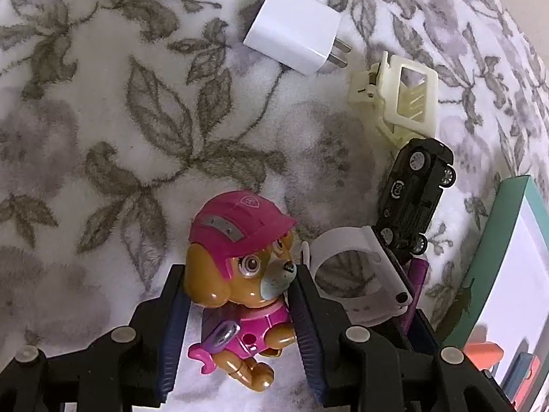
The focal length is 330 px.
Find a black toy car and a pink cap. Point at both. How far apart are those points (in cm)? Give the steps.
Black toy car: at (421, 172), depth ~ 14.5 cm
Pink cap: at (238, 222), depth ~ 9.9 cm
Gap in the image plane ~ 9.5 cm
Depth gap = 14.5 - 9.9 = 4.6 cm
Total distance = sqrt(gap in the image plane**2 + depth gap**2) = sqrt(9.5**2 + 4.6**2) = 10.6 cm
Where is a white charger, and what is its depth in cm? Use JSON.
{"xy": [294, 29], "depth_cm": 14.6}
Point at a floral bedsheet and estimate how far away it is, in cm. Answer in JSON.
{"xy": [39, 84], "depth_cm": 13.6}
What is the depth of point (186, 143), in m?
0.152
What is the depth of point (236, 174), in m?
0.156
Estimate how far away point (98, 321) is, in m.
0.133
